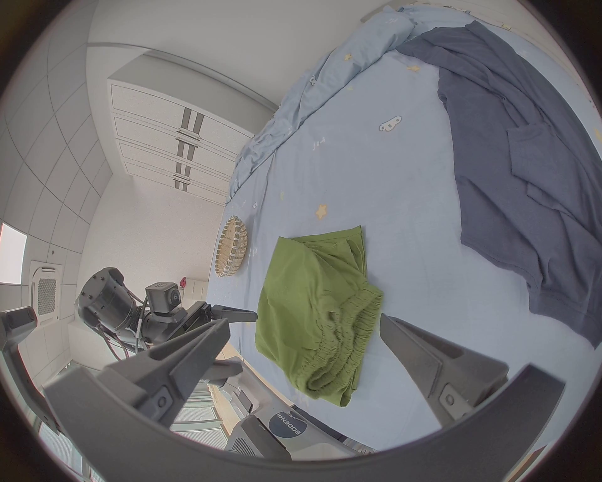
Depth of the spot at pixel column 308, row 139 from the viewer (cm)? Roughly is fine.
about 50 cm
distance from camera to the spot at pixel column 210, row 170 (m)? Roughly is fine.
about 1.68 m
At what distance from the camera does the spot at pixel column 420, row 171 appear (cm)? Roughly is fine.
about 20 cm
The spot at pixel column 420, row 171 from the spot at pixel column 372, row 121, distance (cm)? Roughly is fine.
about 19 cm
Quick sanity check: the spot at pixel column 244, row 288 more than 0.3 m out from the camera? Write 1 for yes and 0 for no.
1
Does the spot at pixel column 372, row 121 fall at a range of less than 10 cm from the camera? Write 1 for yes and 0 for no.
0
